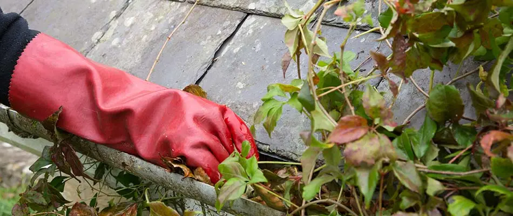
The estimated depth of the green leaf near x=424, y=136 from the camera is 94 cm.
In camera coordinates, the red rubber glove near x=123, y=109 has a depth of 115 cm.
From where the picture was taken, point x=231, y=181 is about 97 cm away.
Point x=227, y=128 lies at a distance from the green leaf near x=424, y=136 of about 31 cm.
